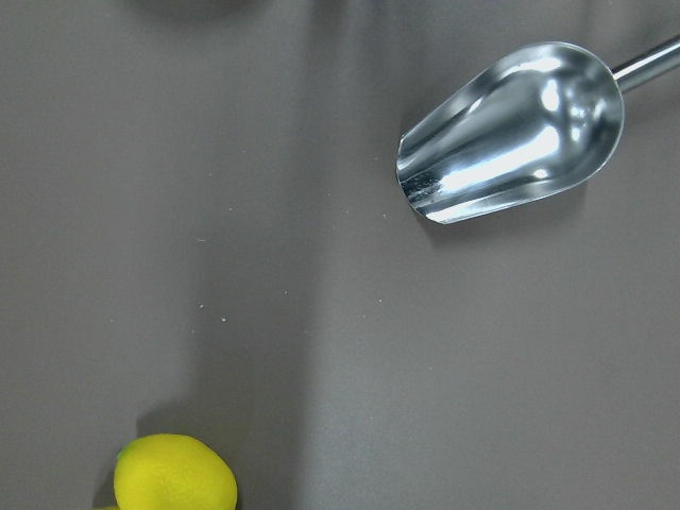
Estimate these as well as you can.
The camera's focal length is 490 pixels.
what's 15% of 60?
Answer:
15% of 60 is 9.
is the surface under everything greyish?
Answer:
Yes, it's a plain grey surface.
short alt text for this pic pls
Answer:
Shiny scoop and yellow object on grey surface
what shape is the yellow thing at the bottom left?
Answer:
It looks rounded, roughly like a ball or an oval.
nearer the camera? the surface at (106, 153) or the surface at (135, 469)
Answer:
the surface at (135, 469)
